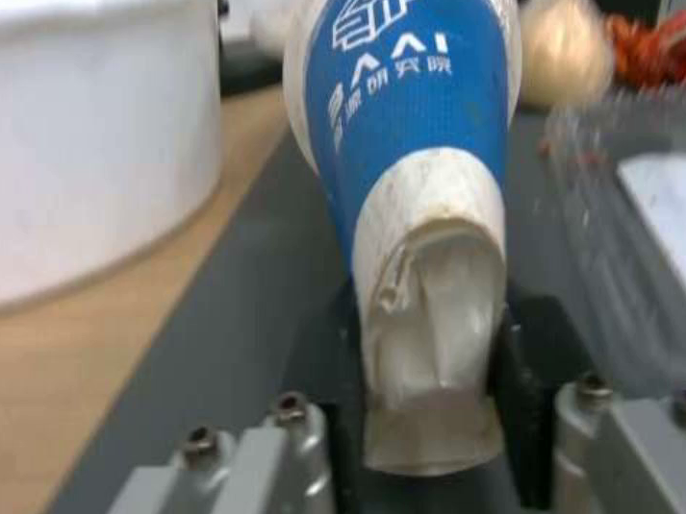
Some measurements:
> I'd like to know the distance between the spot at pixel <317, 428> and the spot at pixel <601, 301>. Measure in centimeters. A rough figure will do. Don't use digits.
Twelve centimetres.
> I'd like to know the distance between the spot at pixel <33, 190> and the spot at pixel <67, 459>. Measure in centimeters. A rough figure will do. Don't use digits.
Ten centimetres.
> I'd like to know the distance between the spot at pixel <37, 508> and the spot at pixel <357, 39>. Measure in centimeters. A rough figure will do. Don't use digits.
Thirteen centimetres.
> Would you say the spot at pixel <33, 190> or the spot at pixel <357, 39> is farther from the camera?
The spot at pixel <33, 190>.
> Tell me which of the spot at pixel <67, 459> and the spot at pixel <643, 137> sits nearer to the lens.
The spot at pixel <67, 459>.
> What is the depth value of the spot at pixel <601, 301>? Measure in centimeters. A rough figure will do. Don't use digits.
Sixteen centimetres.
